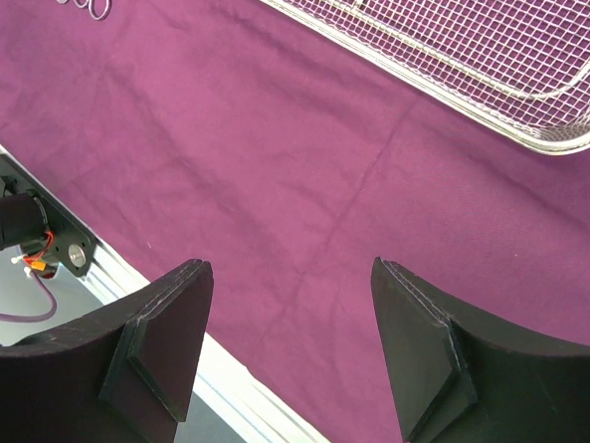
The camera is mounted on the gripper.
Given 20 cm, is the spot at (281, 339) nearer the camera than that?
no
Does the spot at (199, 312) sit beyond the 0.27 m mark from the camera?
no
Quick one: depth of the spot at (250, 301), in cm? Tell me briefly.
The spot at (250, 301) sits 39.2 cm from the camera.
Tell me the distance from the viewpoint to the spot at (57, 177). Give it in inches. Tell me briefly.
In this image, the depth of the spot at (57, 177) is roughly 18.9 in.
